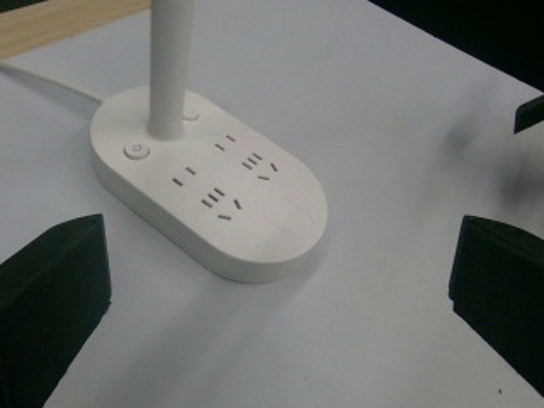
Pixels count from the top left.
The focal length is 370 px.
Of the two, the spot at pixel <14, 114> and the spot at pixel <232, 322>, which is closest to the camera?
The spot at pixel <232, 322>.

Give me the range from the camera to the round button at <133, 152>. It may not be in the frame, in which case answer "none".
23.2 cm.

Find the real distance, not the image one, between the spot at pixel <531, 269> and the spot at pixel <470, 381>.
21.0 cm.

